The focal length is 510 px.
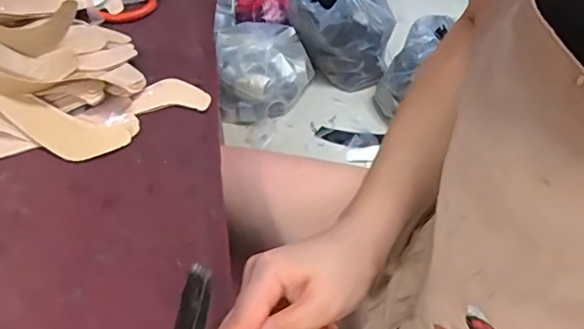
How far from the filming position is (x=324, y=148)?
138.9cm

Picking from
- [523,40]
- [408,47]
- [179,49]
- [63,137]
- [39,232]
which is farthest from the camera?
[408,47]

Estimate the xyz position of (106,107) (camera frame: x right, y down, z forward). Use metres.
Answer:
(-0.182, -0.056, 0.504)

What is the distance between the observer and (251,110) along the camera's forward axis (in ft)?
4.610

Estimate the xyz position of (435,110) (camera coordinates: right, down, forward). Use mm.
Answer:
(101, -38, 360)

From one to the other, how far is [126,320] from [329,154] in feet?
3.404

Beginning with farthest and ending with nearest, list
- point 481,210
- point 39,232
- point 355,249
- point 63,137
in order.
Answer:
point 63,137, point 39,232, point 355,249, point 481,210

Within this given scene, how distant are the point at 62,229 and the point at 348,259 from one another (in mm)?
249

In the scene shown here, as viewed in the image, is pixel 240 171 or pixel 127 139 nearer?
pixel 127 139

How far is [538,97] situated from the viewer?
198 millimetres

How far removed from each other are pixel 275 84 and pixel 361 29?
27.9cm

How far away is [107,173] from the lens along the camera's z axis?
0.465 meters

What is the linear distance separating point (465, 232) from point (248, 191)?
1.128ft

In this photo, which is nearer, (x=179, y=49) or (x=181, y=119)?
(x=181, y=119)

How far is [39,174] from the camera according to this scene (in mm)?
459

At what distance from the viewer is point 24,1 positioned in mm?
563

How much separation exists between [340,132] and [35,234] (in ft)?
3.517

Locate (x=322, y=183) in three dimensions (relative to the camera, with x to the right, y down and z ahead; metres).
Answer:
(0.034, 0.021, 0.558)

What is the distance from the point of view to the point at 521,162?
0.207 m

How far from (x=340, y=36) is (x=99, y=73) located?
0.991 metres

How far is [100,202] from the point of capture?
445mm

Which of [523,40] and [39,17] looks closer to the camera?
[523,40]

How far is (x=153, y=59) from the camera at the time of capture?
55.2cm
